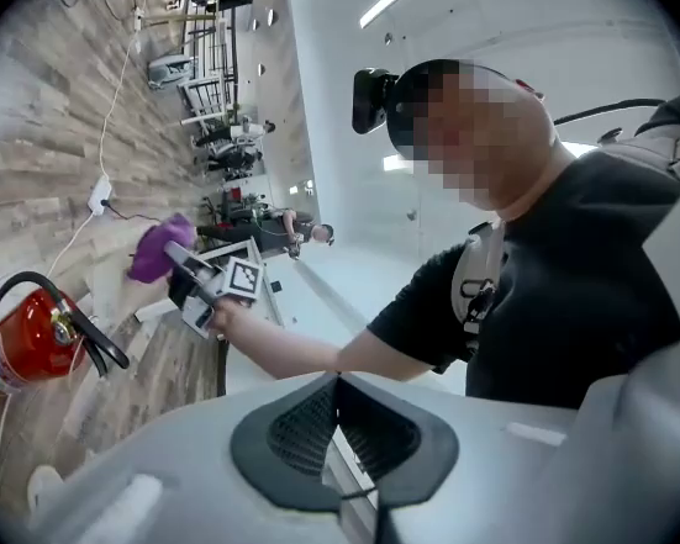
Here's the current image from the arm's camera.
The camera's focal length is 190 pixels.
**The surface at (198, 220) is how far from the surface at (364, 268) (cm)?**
259.1cm

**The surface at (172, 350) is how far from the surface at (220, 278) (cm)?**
112.5cm

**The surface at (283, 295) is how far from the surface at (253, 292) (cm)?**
227.2cm

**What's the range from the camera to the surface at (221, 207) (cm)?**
309.1cm

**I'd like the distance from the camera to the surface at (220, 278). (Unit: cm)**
28.8cm

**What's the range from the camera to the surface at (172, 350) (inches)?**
34.1in

